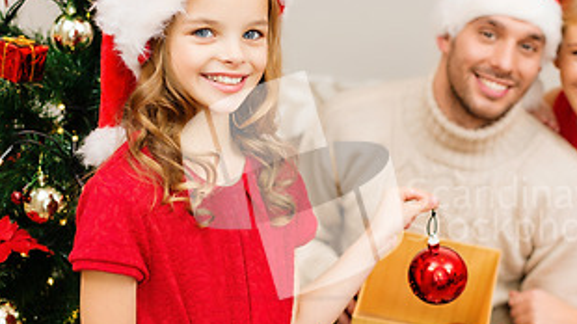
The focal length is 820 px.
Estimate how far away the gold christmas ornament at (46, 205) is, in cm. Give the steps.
Opposite edges: (22, 204), (65, 204)
Real size ~ 6.1 cm
Size in pixels = 65 - 22 = 43 px
Depth = focal length * real size / size in pixels = 820 * 6.1 / 43 = 116.3 cm
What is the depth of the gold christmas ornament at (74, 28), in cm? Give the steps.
Opposite edges: (49, 32), (93, 32)
Real size ~ 6.4 cm
Size in pixels = 93 - 49 = 44 px
Depth = focal length * real size / size in pixels = 820 * 6.4 / 44 = 119.3 cm
